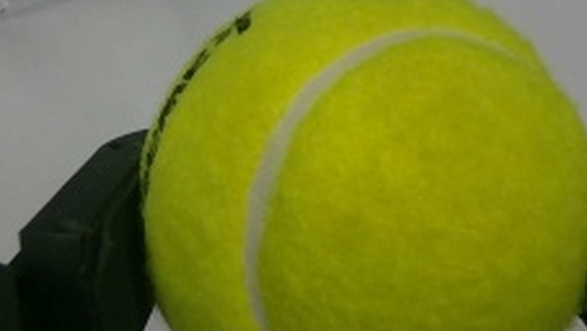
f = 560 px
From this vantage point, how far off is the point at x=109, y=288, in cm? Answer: 7.2 centimeters.
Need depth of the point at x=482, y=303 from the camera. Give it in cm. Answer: 6.1 centimeters.
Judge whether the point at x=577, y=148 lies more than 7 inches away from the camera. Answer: Nope.
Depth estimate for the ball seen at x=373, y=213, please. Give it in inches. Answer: 2.4 inches.
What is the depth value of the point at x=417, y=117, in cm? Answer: 6.2 centimeters.
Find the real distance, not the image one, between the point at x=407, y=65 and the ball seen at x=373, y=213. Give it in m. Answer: 0.017 meters.
